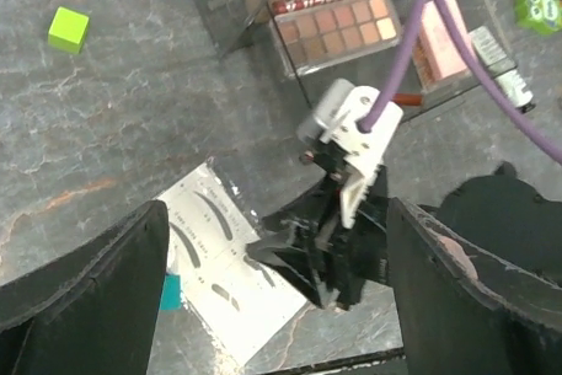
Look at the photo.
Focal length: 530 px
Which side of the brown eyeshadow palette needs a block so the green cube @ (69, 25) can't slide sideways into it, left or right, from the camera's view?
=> left
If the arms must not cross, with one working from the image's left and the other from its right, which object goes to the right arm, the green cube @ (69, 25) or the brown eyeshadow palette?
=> the brown eyeshadow palette
